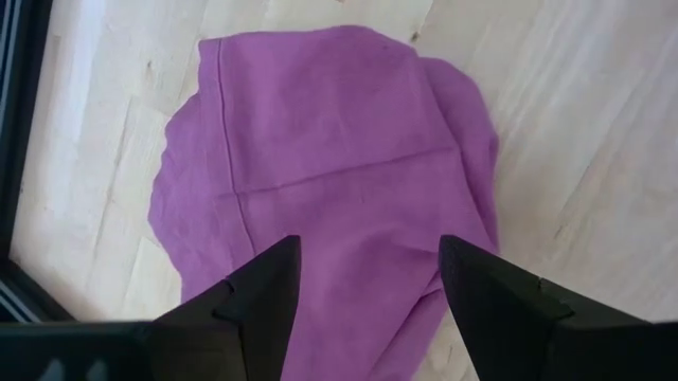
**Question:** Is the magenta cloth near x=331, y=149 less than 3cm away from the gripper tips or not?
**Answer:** no

